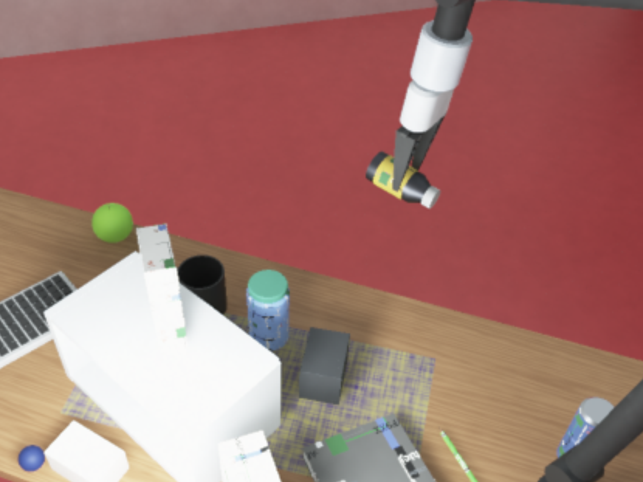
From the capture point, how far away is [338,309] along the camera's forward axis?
1.358m

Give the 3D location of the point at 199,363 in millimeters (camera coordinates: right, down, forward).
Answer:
(-178, 177, 1053)

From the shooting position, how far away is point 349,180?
9.248 feet

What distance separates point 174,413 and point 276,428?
23.1 centimetres

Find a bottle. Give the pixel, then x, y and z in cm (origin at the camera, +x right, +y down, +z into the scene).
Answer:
(409, 185), at (12.7, -8.1, 107.4)

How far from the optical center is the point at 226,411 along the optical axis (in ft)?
3.289

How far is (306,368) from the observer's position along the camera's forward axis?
1169 millimetres

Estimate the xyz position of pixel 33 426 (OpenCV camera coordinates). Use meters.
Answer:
(-0.465, 0.300, 1.156)

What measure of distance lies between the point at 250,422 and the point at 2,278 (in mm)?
620

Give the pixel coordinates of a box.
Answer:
[87,461]

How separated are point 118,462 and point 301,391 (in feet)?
1.015

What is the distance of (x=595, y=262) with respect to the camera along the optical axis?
8.381 ft

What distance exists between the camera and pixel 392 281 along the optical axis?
2.456 meters

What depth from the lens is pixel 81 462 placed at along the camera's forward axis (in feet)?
3.477

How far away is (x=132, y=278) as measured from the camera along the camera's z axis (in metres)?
1.165

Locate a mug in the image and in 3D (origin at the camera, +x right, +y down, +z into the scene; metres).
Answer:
(203,276), at (-0.218, 0.066, 1.349)

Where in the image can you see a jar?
[268,309]
